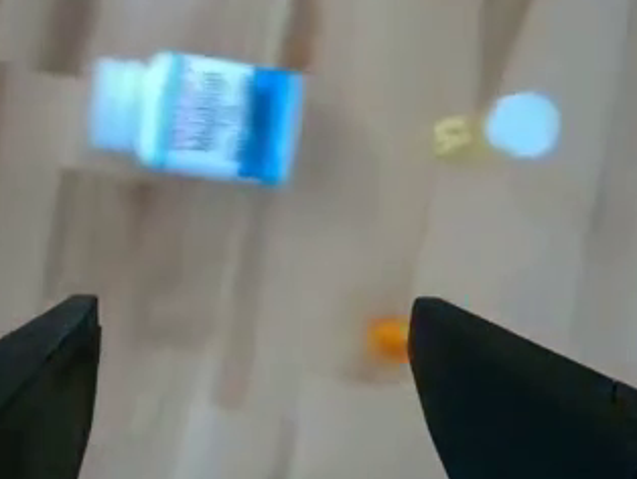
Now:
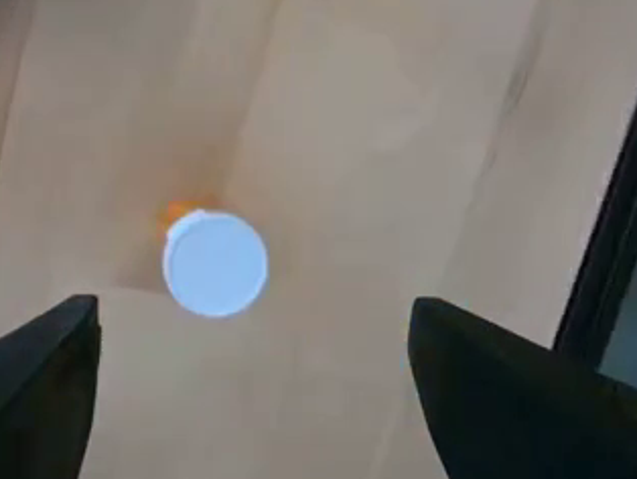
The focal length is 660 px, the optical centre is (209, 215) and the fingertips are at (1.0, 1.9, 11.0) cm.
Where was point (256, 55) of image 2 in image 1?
[422, 215]
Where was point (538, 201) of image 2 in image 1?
[617, 292]
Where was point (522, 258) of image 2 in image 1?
[610, 336]
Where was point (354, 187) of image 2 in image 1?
[492, 298]
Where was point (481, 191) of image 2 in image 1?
[576, 291]
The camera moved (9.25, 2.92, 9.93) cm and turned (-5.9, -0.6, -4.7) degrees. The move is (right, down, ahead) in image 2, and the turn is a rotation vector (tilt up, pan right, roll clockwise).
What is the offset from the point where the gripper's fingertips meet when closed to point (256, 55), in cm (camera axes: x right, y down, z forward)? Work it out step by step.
Match in image 1: (422, 215)
Lens distortion: small
With the camera's turn undone = (422, 215) rotated by (5.9, 0.6, 4.7) degrees = (433, 165)
Shift in x = 433 - 256 = 177 px
Pixels from centre = 433 - 209 = 224 px
Depth = (focal length * move right - pixels from centre * move ahead) / shift = (660 * 9.25 - 224 * 9.93) / 177 = (6105 - 2224.32) / 177 = 3880.68 / 177 = 21.9 cm
Right of the camera = (x - centre x) * depth / focal length = (256 - 209) * 21.9 / 660 = 1.6 cm
Down from the camera = (y - centre y) * depth / focal length = (55 - 215) * 21.9 / 660 = -5.3 cm
Offset = (right, down, depth) - fingertips = (1.6, -5.3, 21.9) - (1.0, 1.9, 11.0) = (0.6, -7.2, 10.9) cm
Between the fingers? no
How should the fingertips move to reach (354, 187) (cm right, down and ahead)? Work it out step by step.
Match in image 1: (492, 298)
Lens distortion: small
With the camera's turn undone = (492, 298) rotated by (5.9, 0.6, 4.7) degrees = (493, 253)
Shift in x = 493 - 354 = 139 px
Pixels from centre = 493 - 209 = 284 px
Depth = (focal length * move right - pixels from centre * move ahead) / shift = (660 * 9.25 - 284 * 9.93) / 139 = (6105 - 2820.12) / 139 = 3284.88 / 139 = 23.6 cm
Right of the camera = (x - centre x) * depth / focal length = (354 - 209) * 23.6 / 660 = 5.2 cm
Down from the camera = (y - centre y) * depth / focal length = (187 - 215) * 23.6 / 660 = -1.0 cm
Offset = (right, down, depth) - fingertips = (5.2, -1.0, 23.6) - (1.0, 1.9, 11.0) = (4.2, -2.9, 12.6) cm
Between the fingers? no
